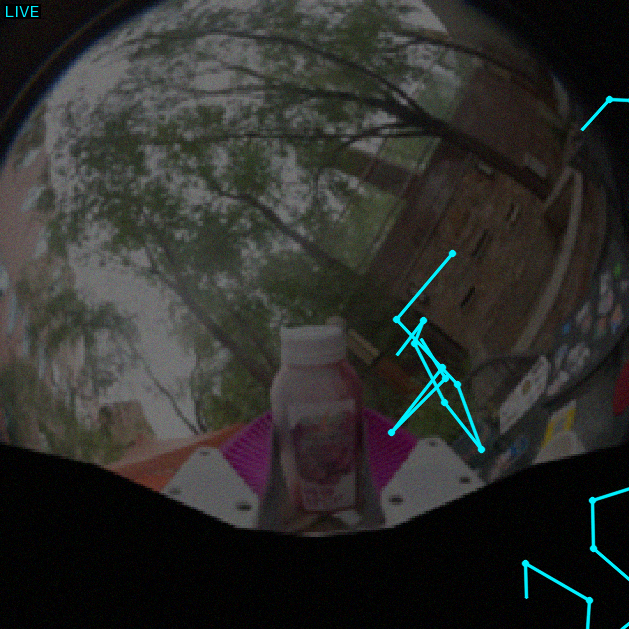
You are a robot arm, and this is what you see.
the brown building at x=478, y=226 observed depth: 2.58 metres.
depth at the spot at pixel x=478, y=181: 2.48 metres.
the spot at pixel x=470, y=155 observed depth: 2.45 metres.
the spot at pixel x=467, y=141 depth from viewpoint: 2.39 metres.
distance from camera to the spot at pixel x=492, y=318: 2.55 metres.
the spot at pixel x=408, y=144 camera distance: 2.89 metres.
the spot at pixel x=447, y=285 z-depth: 2.86 metres.
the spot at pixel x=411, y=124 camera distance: 2.72 metres.
